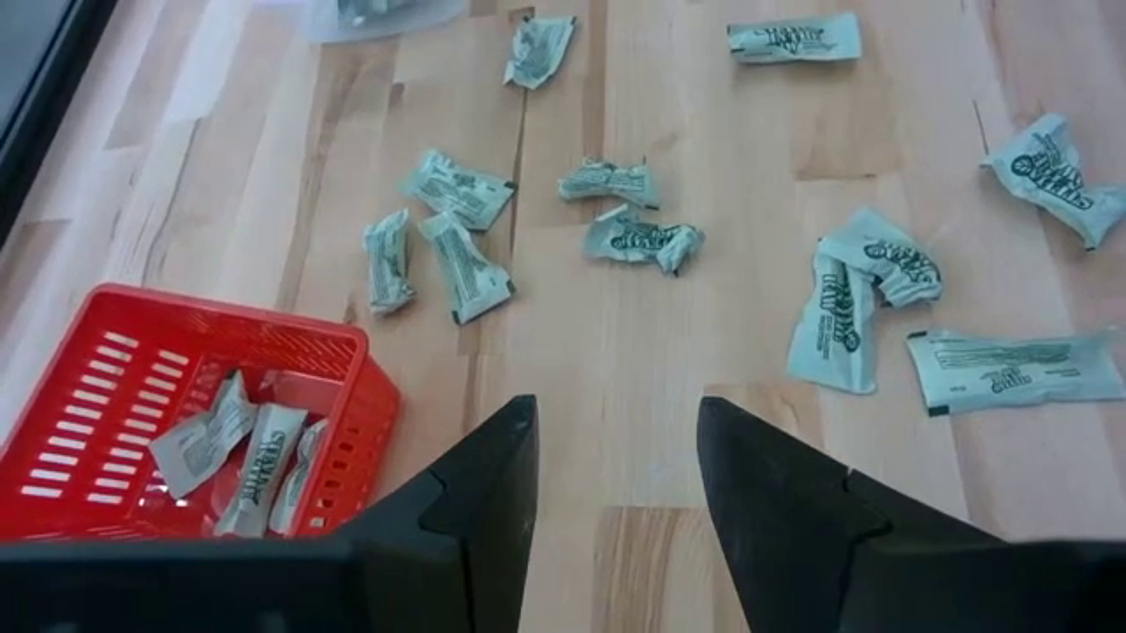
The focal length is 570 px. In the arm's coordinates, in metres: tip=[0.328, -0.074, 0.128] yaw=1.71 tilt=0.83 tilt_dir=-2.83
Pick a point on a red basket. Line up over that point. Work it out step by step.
Red basket: at (178, 422)
Where the gripper would land: (656, 514)
Offset right in the image ≈ -0.231 m
Offset up in the image ≈ 0.049 m
Image right, in the arm's axes = (cos(yaw), sin(yaw)) = (cos(1.71), sin(1.71)) = (-0.139, 0.990)
Image up, in the arm's axes = (-sin(yaw), cos(yaw)) = (-0.990, -0.139)
Move = offset right · image right + offset up · image up = -0.231 · (-0.139, 0.990) + 0.049 · (-0.990, -0.139) = (-0.016, -0.236) m
New position = tip + move = (0.328, -0.074) + (-0.016, -0.236) = (0.312, -0.310) m
Length of the move = √((-0.016)² + (-0.236)²) = 0.237 m
Lined up before the move (within 0.02 m)? 0.237 ≥ 0.02, so no
